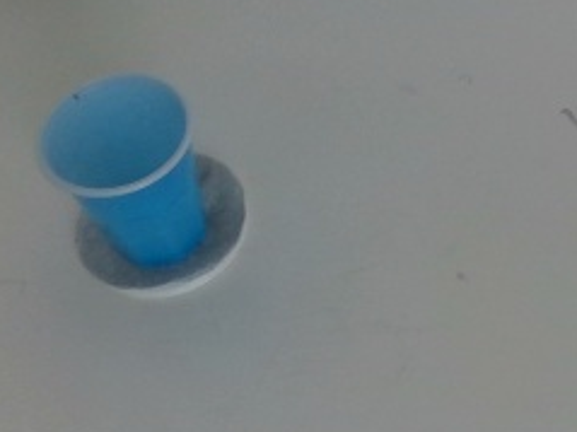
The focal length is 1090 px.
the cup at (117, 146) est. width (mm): 61
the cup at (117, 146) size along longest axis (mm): 91
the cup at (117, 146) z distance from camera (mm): 510
